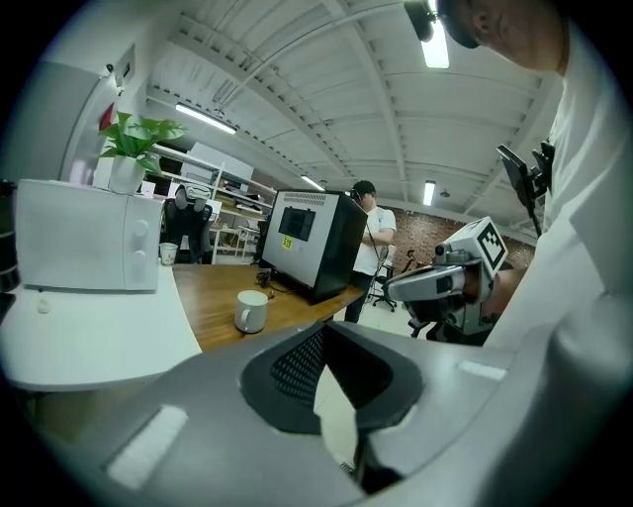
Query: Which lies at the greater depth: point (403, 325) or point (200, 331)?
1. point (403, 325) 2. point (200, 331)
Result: 1.
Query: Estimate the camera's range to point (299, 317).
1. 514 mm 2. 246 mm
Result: 1.
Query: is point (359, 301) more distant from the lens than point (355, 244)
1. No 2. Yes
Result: 2.
